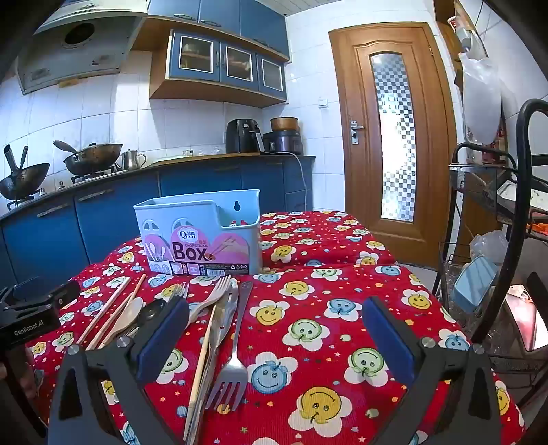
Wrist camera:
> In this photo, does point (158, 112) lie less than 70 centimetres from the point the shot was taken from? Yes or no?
no
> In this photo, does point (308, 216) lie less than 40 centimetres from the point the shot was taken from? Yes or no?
no
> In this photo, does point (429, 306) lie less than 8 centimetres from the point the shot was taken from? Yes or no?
no
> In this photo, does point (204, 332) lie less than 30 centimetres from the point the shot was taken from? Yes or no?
yes
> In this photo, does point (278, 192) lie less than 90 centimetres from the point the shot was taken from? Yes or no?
no
